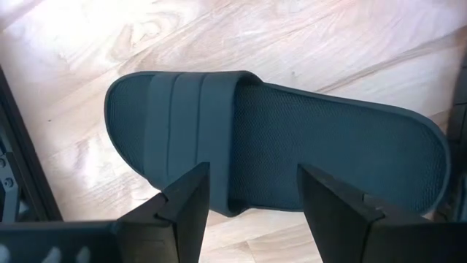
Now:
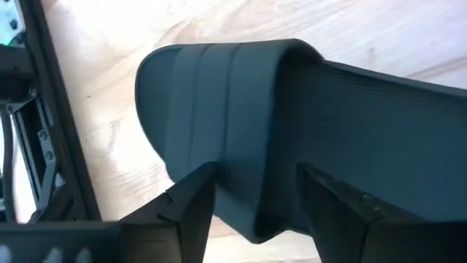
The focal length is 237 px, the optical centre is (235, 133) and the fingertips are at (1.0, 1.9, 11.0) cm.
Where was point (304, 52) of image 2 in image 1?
[251, 79]
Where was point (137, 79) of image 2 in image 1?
[106, 103]
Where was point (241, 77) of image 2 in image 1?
[209, 99]
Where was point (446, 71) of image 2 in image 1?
[344, 85]
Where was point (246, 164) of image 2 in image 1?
[215, 163]
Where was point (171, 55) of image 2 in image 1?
[145, 81]
